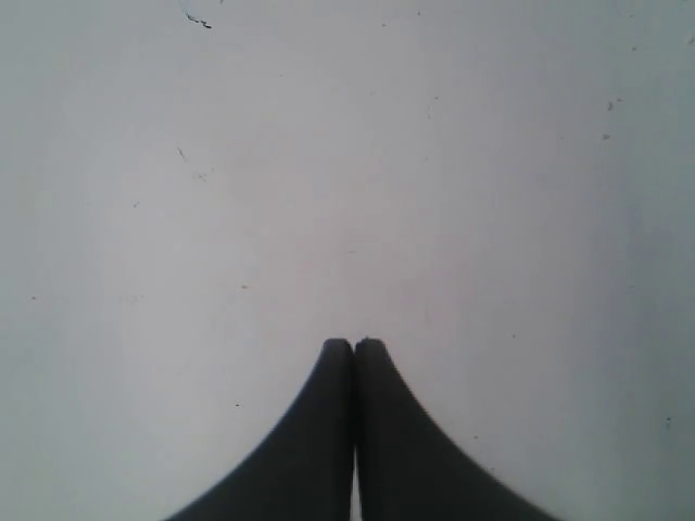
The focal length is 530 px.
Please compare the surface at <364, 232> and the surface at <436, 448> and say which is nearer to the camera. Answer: The surface at <436, 448>.
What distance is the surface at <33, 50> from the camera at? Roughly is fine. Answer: 11 in.
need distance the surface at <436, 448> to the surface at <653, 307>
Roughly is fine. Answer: 10 in.
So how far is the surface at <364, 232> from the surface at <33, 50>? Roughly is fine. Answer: 8 in.
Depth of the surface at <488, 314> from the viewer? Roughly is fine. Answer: 11 in.
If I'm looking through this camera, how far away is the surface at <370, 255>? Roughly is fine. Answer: 11 in.
